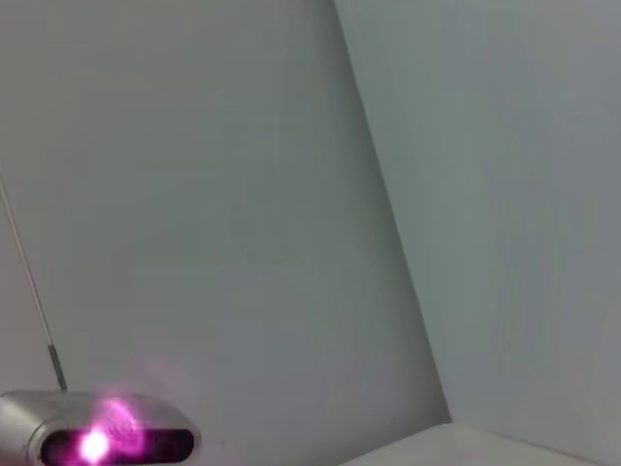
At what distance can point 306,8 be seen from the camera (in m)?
0.857

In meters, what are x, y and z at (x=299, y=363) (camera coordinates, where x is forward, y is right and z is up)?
(0.843, -0.011, -0.134)

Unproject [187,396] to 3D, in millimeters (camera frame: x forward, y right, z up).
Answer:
(804, -120, -159)

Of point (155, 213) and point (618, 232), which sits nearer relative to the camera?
point (618, 232)

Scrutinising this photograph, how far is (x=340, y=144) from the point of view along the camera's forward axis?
2.839 feet

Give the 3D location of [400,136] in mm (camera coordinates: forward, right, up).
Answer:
(805, 88, 94)

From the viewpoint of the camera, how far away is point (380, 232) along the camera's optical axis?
87.7 centimetres

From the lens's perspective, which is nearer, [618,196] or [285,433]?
[618,196]

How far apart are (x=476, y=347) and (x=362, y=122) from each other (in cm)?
26.4

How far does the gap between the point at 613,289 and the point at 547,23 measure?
0.192 metres

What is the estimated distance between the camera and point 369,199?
2.869 ft

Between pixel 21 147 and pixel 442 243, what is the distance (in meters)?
0.397

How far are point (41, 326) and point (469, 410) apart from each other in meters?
0.418

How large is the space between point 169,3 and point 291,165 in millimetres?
195

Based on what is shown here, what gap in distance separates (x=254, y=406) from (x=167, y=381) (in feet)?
0.298

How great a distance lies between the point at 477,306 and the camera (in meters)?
0.756

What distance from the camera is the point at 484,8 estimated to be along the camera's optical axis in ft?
2.090

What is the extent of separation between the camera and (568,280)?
0.630m

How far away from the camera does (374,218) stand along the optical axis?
0.876 metres

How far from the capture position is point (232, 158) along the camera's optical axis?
2.710 ft
